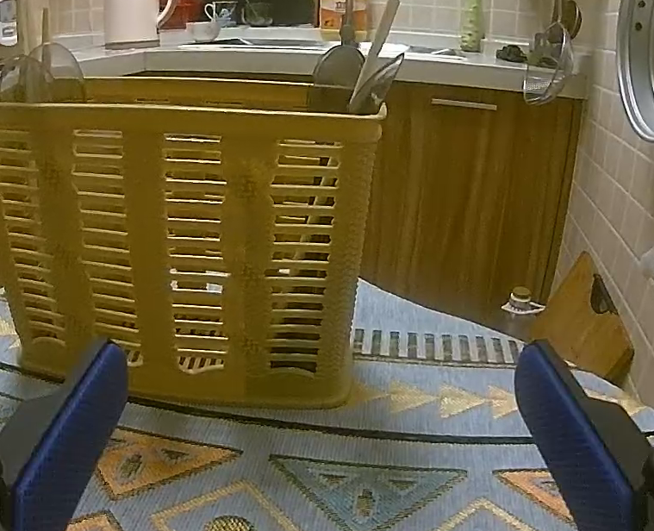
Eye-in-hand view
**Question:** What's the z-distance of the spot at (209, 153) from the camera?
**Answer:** That's 200 mm.

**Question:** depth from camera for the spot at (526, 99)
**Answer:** The camera is 992 mm from the spot at (526, 99).

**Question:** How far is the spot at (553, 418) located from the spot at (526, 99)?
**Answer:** Best guess: 1039 mm.

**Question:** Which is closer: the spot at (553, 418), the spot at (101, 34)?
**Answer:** The spot at (553, 418), by the look of it.

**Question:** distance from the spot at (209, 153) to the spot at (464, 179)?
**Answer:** It comes to 1042 mm.

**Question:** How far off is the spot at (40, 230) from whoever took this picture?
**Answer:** Maybe 219 mm.

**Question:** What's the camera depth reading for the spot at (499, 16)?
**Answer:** About 1360 mm.

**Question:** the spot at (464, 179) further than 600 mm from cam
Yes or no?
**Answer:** Yes

